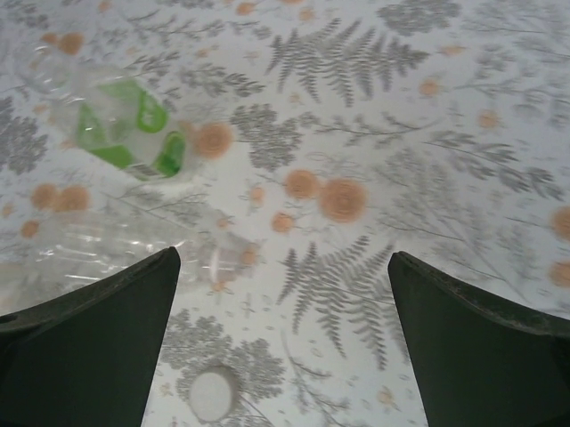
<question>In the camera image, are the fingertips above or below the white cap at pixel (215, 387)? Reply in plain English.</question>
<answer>The fingertips appear above the white cap at pixel (215, 387) in the camera image.</answer>
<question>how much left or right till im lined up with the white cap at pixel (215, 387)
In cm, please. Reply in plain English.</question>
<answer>Something like 5.8 cm left.</answer>
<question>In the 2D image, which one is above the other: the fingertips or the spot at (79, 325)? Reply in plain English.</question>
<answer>The fingertips appear above the spot at (79, 325) in the 2D image.</answer>
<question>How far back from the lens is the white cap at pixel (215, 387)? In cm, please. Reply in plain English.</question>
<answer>It's 29.2 cm away.</answer>
